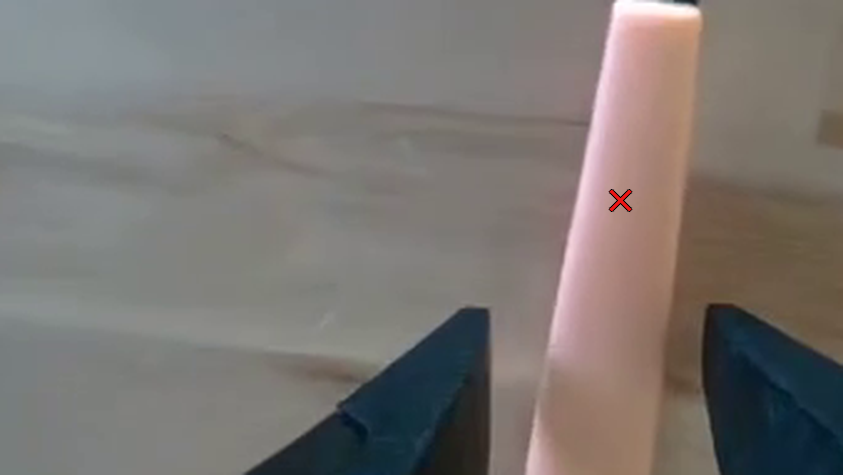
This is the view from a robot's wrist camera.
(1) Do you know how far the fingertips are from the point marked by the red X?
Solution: 19 mm
